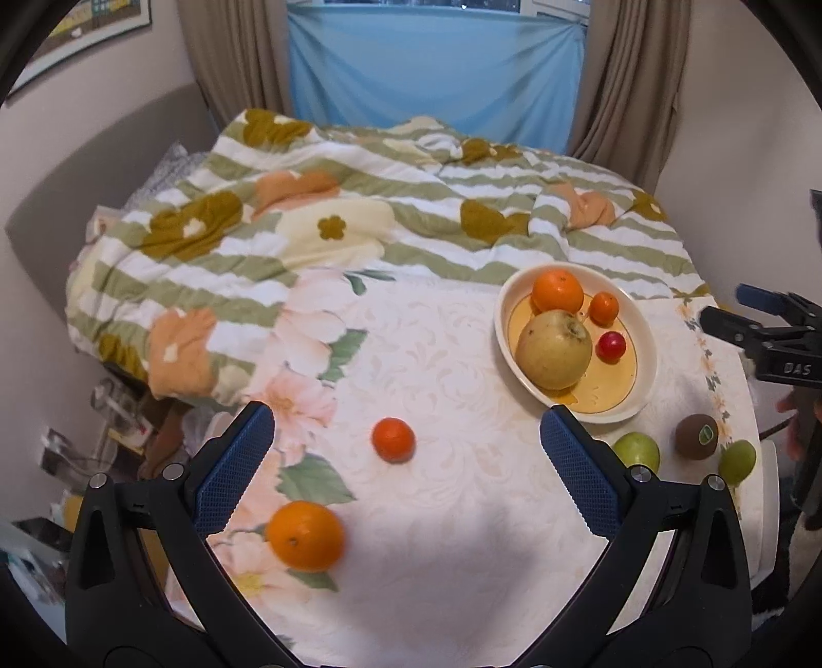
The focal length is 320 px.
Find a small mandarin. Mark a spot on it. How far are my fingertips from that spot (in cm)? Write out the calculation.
Where the fingertips would meet: pixel (408, 396), depth: about 13.1 cm
Small mandarin: pixel (394, 440), depth: about 23.0 cm
Ahead = object depth - fingertip depth = 23.0 - 13.1 = 9.9 cm
Right of the fingertips: about -1.1 cm
Down from the fingertips: about 6.2 cm
Distance = sqrt(ahead^2 + right^2 + down^2) = sqrt(9.9^2 + (-1.1)^2 + 6.2^2) = 11.7 cm
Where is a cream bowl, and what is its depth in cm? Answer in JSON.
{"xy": [645, 329], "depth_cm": 29.4}
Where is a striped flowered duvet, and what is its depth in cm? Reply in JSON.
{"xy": [319, 215], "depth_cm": 69.8}
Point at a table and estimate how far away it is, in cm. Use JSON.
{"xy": [442, 369], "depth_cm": 30.2}
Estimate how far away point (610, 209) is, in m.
0.790
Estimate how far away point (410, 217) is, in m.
0.718
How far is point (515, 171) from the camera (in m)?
0.916
